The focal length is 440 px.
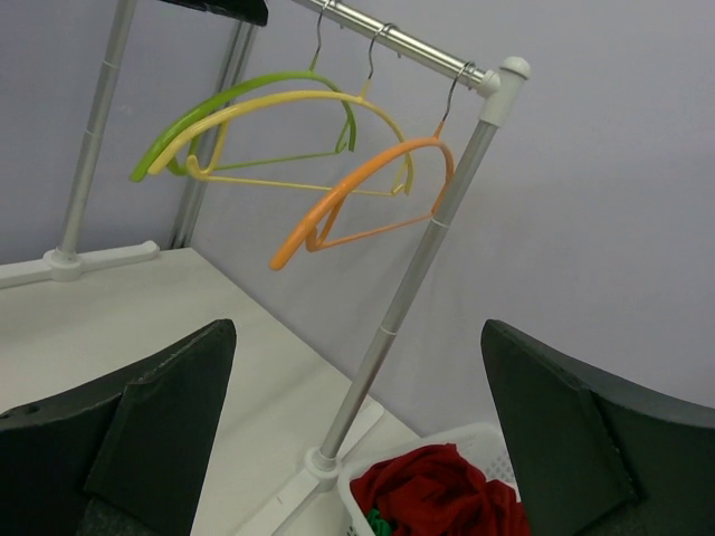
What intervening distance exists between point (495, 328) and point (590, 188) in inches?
21.61

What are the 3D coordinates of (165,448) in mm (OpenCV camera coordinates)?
(-44, 40, 98)

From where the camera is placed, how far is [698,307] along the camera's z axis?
557mm

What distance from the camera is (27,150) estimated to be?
654mm

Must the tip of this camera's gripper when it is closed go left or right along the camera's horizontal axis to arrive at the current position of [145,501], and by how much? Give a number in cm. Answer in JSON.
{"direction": "left", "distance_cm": 4.3}

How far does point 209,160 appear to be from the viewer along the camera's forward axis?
0.912m

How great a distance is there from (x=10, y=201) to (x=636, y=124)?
3.000 feet

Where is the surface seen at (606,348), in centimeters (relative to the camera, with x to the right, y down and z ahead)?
(34.7, 10.8, 61.7)

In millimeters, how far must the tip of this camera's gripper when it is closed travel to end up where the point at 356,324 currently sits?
669

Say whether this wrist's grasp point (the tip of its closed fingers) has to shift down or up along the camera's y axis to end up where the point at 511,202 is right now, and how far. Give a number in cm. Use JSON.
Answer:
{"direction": "up", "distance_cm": 12.4}

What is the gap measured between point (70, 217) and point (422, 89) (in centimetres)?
59.2

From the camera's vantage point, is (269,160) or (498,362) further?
(269,160)

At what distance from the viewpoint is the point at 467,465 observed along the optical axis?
516 millimetres

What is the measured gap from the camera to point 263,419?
25.82 inches

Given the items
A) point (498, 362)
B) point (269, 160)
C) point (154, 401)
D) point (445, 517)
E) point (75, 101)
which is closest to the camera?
point (154, 401)

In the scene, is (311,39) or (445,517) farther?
(311,39)

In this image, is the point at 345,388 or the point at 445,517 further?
the point at 345,388

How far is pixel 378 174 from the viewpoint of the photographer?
0.743m

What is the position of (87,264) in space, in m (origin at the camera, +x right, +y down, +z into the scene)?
(-0.480, -0.015, 0.759)

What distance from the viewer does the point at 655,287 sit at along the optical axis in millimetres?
577

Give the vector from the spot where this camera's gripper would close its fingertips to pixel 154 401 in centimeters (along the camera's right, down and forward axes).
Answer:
(-4.3, 0.8, -5.6)

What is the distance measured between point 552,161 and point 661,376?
33.1cm

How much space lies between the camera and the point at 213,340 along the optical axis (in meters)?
0.129

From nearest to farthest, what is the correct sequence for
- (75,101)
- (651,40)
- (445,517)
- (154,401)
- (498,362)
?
(154,401) → (498,362) → (445,517) → (651,40) → (75,101)

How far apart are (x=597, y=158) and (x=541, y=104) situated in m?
0.107

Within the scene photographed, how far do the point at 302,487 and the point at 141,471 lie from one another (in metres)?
0.531

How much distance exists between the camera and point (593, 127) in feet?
1.908
